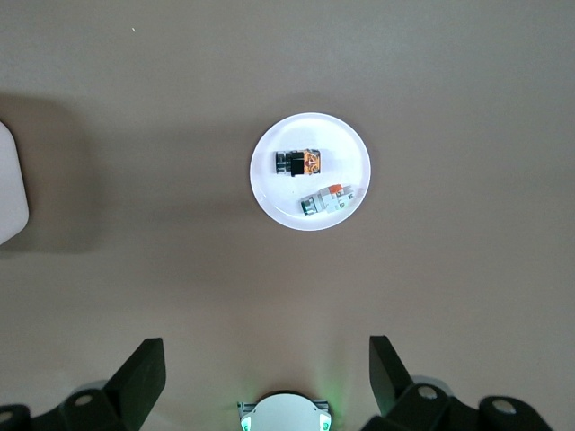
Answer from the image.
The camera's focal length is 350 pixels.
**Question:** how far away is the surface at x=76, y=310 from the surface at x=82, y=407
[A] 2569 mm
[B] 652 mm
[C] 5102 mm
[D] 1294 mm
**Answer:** [B]

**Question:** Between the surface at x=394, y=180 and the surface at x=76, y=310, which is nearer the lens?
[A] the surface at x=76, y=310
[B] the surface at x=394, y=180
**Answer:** [B]

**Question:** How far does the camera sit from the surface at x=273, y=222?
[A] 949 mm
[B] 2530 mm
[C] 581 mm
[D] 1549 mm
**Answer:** [C]

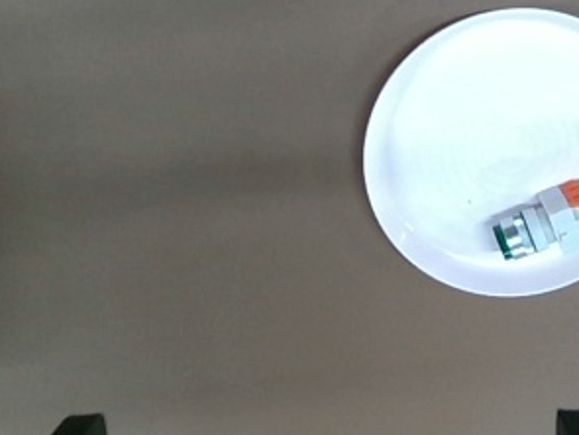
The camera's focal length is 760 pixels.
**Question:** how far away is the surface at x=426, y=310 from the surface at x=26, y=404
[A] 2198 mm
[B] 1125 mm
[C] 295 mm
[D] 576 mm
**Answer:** [C]

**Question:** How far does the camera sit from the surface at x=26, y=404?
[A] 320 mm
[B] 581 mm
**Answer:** [B]

